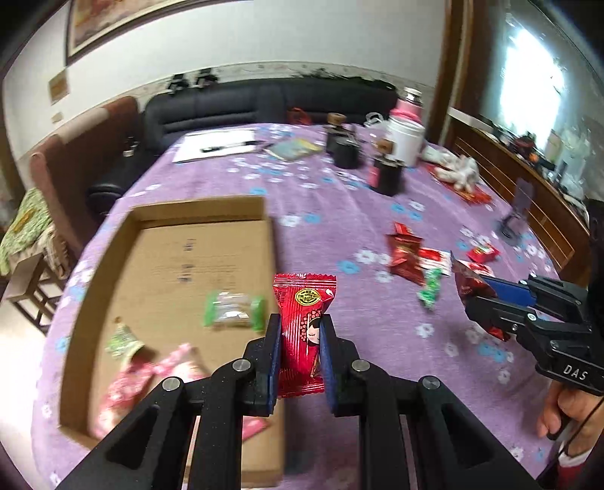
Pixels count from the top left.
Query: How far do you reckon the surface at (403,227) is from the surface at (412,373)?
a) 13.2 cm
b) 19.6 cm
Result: b
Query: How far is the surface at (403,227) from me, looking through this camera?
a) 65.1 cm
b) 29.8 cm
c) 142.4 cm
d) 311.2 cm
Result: b
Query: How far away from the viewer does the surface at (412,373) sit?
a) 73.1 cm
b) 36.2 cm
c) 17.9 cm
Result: c
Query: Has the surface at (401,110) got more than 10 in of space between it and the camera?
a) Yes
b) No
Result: a
